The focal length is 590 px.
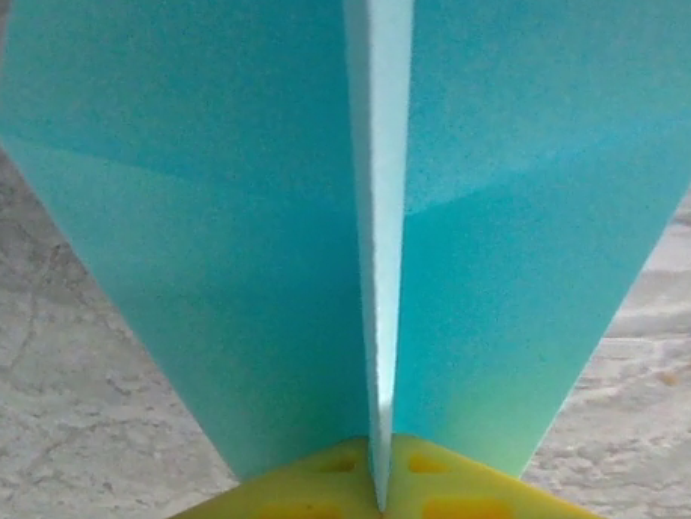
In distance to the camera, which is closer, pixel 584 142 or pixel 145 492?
pixel 584 142

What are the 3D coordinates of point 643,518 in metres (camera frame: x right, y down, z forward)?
(0.071, 0.062, 0.138)

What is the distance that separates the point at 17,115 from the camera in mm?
62

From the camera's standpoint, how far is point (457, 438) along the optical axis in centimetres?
9.3

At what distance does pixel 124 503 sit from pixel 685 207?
127 mm

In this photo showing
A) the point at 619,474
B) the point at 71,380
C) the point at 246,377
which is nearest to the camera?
the point at 246,377

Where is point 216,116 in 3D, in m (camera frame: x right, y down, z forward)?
(-0.013, -0.015, 0.061)

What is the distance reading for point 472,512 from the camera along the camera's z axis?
7.1 cm

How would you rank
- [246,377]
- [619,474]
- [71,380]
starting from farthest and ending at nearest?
1. [619,474]
2. [71,380]
3. [246,377]

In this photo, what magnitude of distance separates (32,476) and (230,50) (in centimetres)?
9.7

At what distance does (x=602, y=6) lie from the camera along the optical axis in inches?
2.52

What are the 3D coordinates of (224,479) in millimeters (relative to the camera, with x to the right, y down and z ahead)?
(-25, 45, 122)

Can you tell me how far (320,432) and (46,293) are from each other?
55 millimetres

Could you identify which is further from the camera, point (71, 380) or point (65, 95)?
point (71, 380)

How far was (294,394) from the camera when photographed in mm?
83

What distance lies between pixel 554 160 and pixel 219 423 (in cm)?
6.1

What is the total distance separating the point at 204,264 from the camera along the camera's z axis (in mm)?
68

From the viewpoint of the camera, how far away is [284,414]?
87 millimetres

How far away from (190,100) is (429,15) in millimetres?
27

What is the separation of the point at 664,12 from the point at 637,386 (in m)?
0.09

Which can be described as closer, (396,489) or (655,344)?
(396,489)

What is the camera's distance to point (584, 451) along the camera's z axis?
13.0 cm

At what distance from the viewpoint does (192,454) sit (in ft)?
0.39
